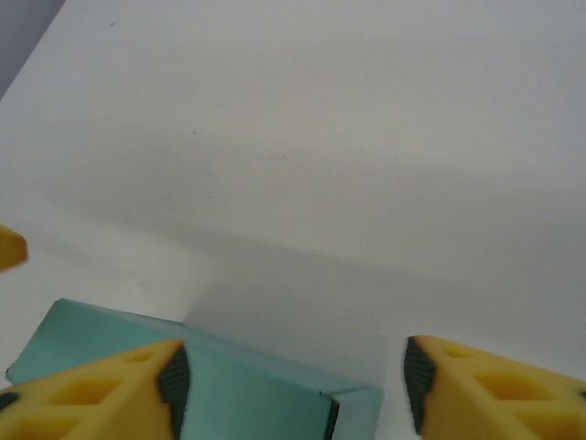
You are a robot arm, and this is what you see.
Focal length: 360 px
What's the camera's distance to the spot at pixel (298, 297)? 0.241 m
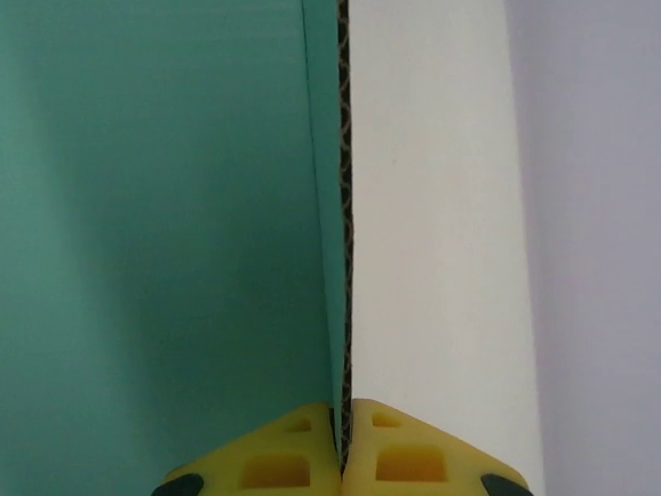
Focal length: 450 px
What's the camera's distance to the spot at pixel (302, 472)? 0.071 m
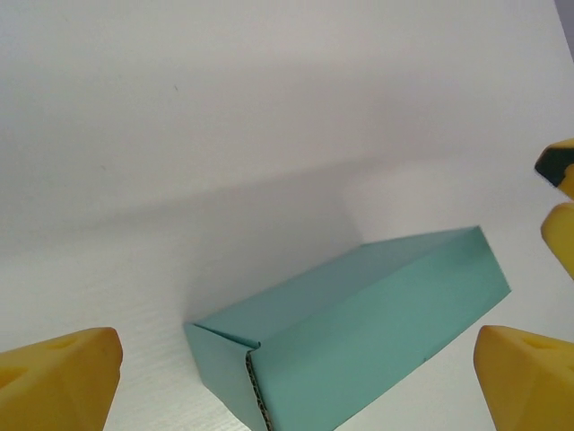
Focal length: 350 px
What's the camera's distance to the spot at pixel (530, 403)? 0.072 m
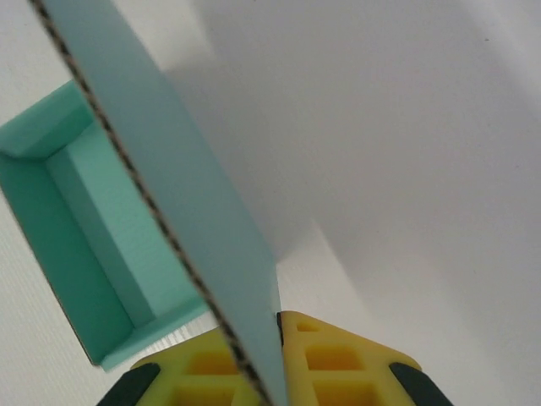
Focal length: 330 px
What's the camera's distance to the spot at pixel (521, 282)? 0.191 m
